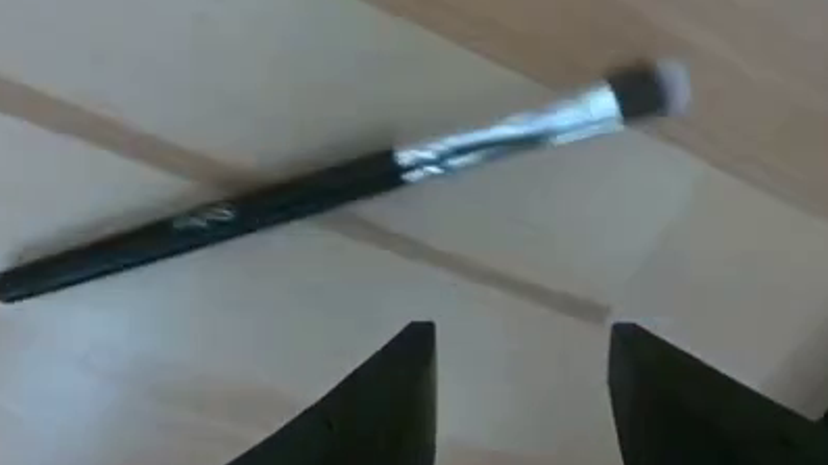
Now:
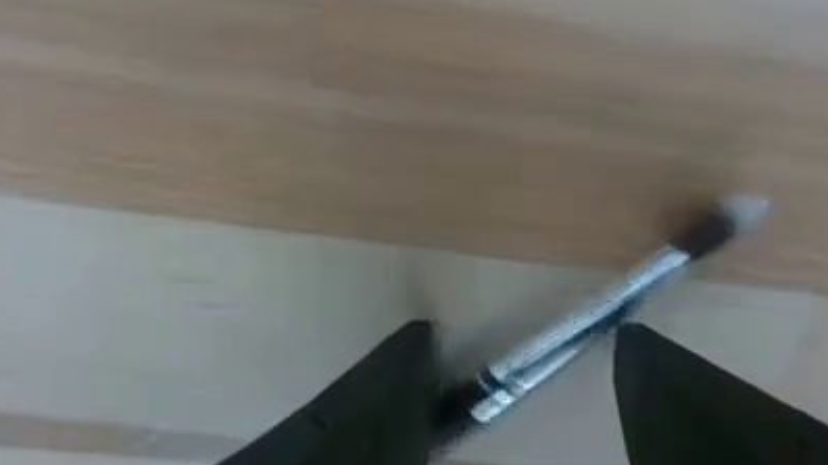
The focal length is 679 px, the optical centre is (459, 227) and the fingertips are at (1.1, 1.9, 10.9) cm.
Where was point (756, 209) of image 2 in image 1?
[687, 91]
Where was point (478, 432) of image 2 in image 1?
[400, 197]
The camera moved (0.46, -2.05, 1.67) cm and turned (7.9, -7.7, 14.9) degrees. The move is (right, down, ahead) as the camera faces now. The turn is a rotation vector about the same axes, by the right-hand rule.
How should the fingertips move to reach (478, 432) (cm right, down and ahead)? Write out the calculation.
Same point in image 1: (400, 197)
Lens distortion: small
Without the rotation = (400, 197) rotated by (-7.9, 7.7, -14.9) degrees = (497, 294)
Parallax in y = 294 - 432 = -138 px
Pixels from centre = 294 - 227 = 67 px
Depth = (focal length * move down - pixels from centre * move ahead) / parallax = (679 * (-2.05) - 67 * 1.67) / (-138) = (-1391.95 - 111.89) / (-138) = -1503.84 / (-138) = 10.9 cm
Right of the camera = (x - centre x) * depth / focal length = (478 - 459) * 10.9 / 679 = 0.3 cm
Down from the camera = (y - centre y) * depth / focal length = (432 - 227) * 10.9 / 679 = 3.3 cm
From the fingertips = (right, down, depth) - fingertips = (0.3, 3.3, 10.9) - (1.1, 1.9, 10.9) = (-0.8, 1.4, 0.0) cm
Between the fingers? maybe
